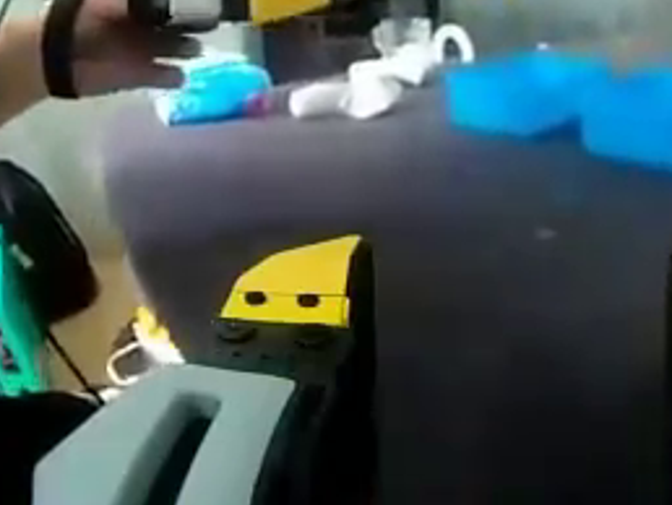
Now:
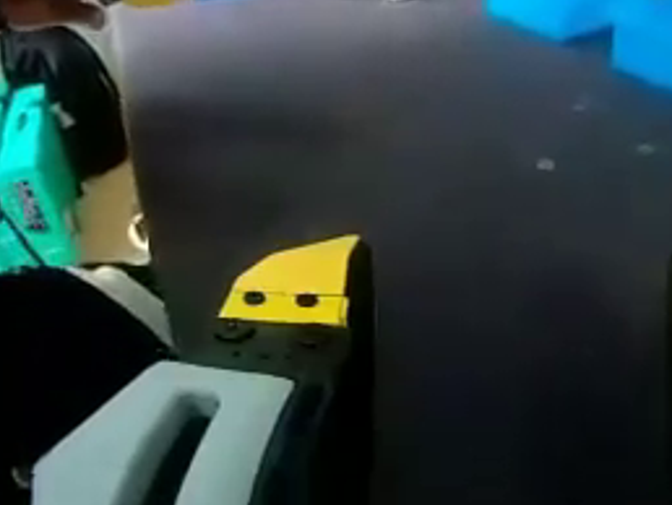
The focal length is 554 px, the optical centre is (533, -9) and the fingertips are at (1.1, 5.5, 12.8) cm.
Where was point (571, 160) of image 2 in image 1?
[563, 231]
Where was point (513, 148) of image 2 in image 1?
[503, 230]
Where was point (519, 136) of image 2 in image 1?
[506, 221]
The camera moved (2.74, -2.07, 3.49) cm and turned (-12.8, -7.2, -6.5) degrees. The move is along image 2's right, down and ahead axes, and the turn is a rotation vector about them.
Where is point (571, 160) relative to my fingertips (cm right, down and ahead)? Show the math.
In image 1: (563, 231)
Lens distortion: too large to triangulate
Estimated depth ~ 32.6 cm
Right of the camera ~ 2.3 cm
Down from the camera ~ 10.3 cm
From the fingertips = (right, down, depth) - fingertips = (2.3, 10.3, 32.6) - (1.1, 5.5, 12.8) = (1.2, 4.8, 19.8) cm
Between the fingers? no
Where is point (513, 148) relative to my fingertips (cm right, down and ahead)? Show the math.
In image 1: (503, 230)
Lens distortion: too large to triangulate
Estimated depth ~ 33.6 cm
Right of the camera ~ -1.3 cm
Down from the camera ~ 9.8 cm
From the fingertips = (right, down, depth) - fingertips = (-1.3, 9.8, 33.6) - (1.1, 5.5, 12.8) = (-2.4, 4.3, 20.8) cm
Between the fingers? no
